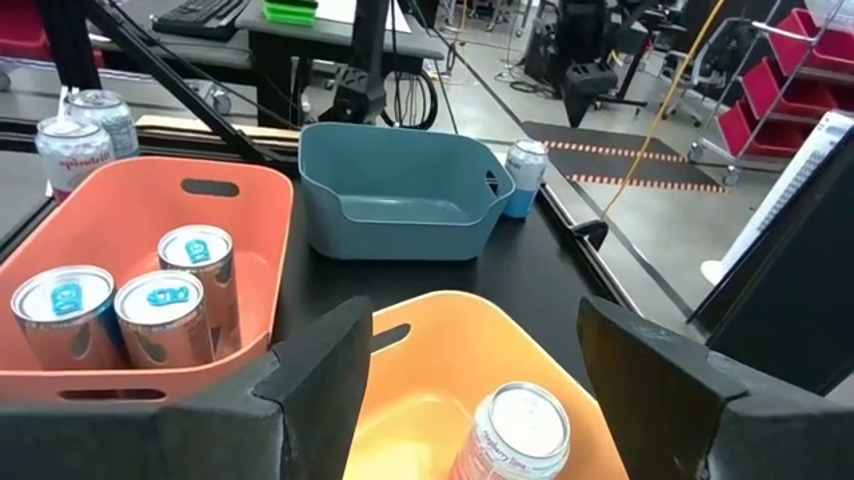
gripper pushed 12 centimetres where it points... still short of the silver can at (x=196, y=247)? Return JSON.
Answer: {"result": true}
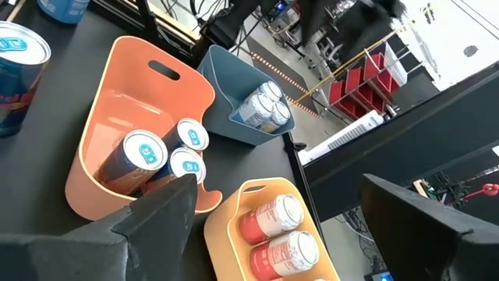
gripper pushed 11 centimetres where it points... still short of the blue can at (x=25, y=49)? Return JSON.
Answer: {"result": true}
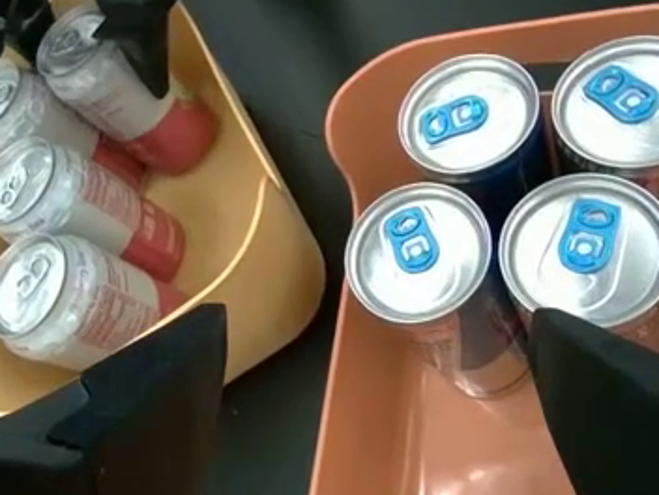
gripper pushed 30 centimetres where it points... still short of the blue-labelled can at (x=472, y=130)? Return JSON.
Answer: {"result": false}
